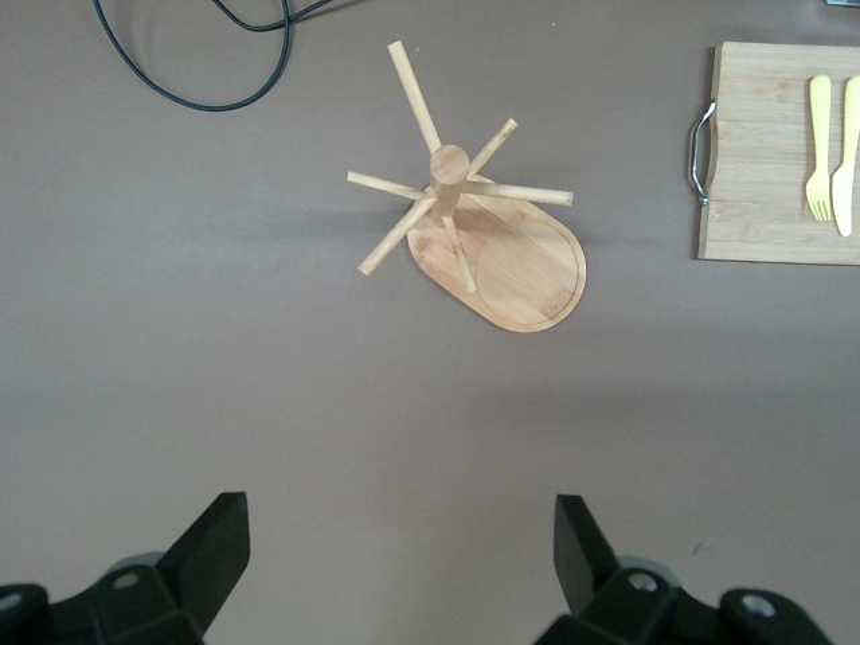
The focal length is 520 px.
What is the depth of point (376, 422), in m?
0.62
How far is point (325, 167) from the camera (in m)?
0.60
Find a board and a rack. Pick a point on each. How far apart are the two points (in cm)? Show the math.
Board: pixel (753, 149), depth ≈ 58.4 cm
Rack: pixel (518, 262), depth ≈ 60.1 cm
Gap across the image ≈ 29.3 cm
Depth gap = 60.1 - 58.4 = 1.7 cm
Straight-line distance = √(gap across the image² + depth gap²) = √(29.3² + 1.7²) = 29.3 cm
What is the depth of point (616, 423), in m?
0.63
